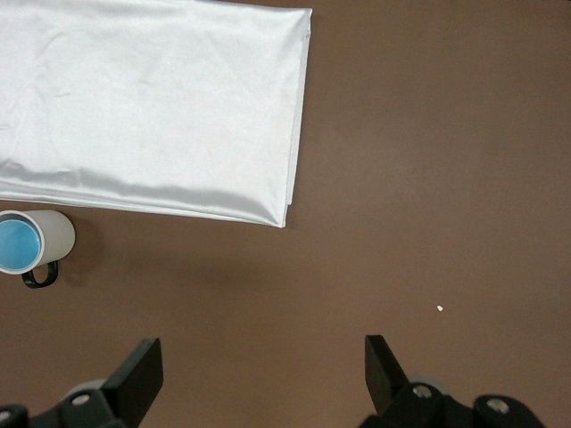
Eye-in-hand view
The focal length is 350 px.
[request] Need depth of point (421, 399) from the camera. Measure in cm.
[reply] 10.1cm
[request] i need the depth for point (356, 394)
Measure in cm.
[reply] 58.9cm
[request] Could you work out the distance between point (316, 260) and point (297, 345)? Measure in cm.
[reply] 14.9cm
